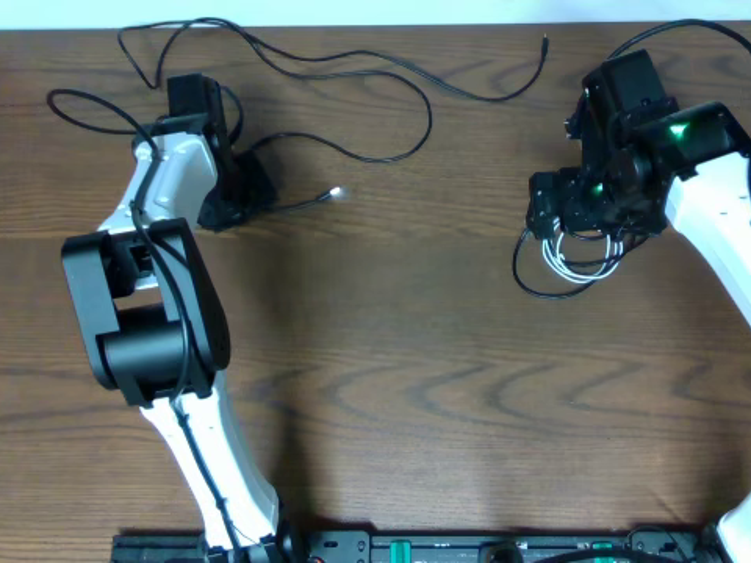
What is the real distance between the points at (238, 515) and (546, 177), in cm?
43.9
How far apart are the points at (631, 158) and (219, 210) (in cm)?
53.8
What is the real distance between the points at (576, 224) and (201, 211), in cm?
46.9
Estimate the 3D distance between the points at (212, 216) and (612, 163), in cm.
49.7
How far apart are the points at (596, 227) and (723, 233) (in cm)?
21.4
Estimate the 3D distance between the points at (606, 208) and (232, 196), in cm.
43.6
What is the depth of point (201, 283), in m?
0.56
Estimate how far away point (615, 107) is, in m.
0.62
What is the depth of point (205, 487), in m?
0.63
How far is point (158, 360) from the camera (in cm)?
54.7
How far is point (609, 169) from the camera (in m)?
0.67
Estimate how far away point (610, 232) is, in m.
0.72
